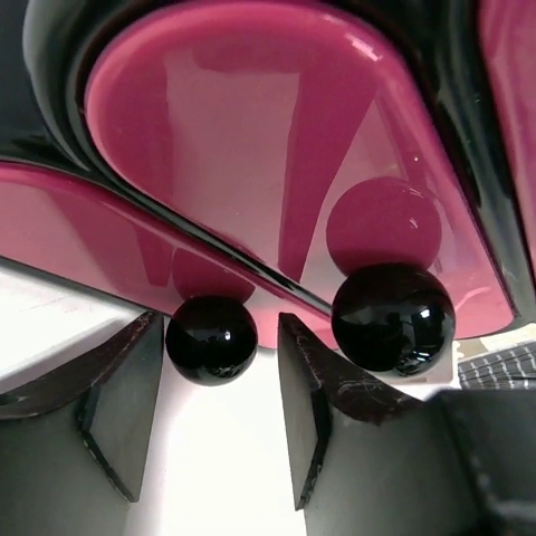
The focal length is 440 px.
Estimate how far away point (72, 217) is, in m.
0.094
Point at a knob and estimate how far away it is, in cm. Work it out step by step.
Position in the image: (393, 312)
Opposite edges: (332, 319), (453, 319)
Size in pixels = 453 − 332 = 121 px
Physical size ≈ 2.9 cm
Distance = focal length × physical size / size in pixels = 440 × 2.9 / 121 = 10.5 cm
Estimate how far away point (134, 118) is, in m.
0.064
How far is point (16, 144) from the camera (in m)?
0.075
